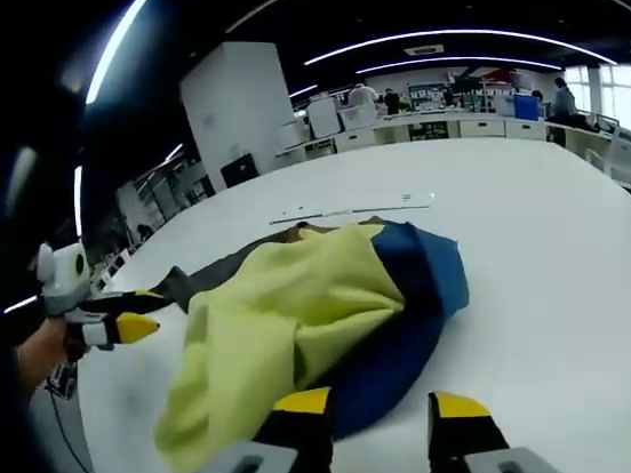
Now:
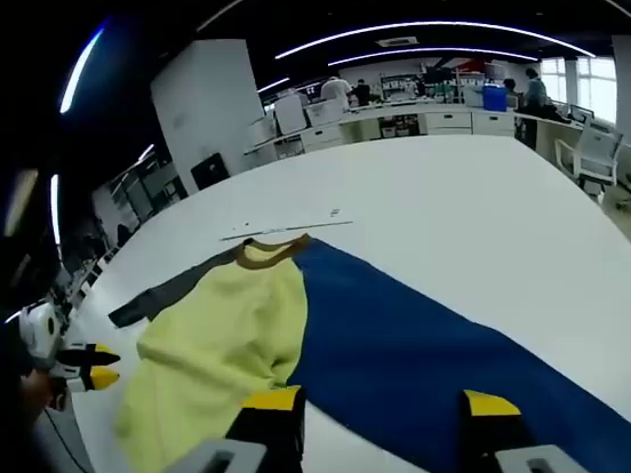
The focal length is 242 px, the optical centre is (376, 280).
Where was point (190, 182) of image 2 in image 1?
[219, 181]
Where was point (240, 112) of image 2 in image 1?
[271, 115]
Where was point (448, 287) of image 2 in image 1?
[550, 268]
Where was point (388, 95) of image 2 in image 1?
[416, 104]
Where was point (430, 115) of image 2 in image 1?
[463, 123]
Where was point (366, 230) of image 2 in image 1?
[445, 214]
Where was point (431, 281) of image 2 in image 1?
[532, 263]
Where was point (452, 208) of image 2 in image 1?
[525, 199]
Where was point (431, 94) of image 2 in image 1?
[459, 103]
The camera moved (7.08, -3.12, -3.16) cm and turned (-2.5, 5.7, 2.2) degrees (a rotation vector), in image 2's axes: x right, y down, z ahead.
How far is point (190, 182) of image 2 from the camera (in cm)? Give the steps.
In image 1: (219, 181)
Lens distortion: too large to triangulate
Depth ≈ 218.7 cm
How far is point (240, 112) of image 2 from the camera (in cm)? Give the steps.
In image 1: (271, 115)
Lens distortion: too large to triangulate
Depth ≈ 211.2 cm
